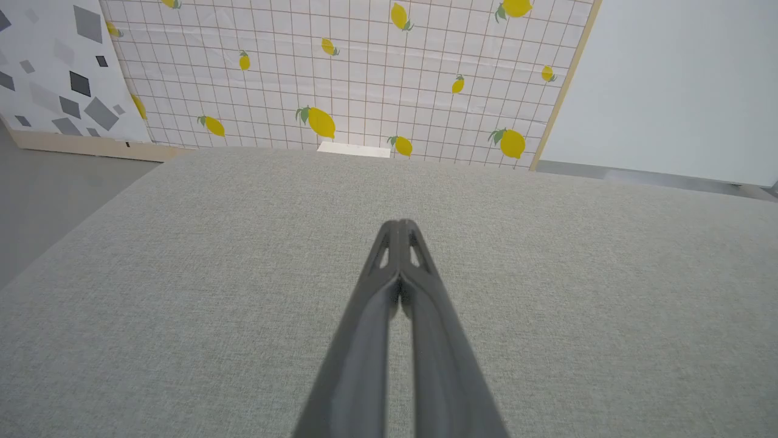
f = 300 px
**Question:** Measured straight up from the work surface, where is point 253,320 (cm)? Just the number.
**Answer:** 0.0

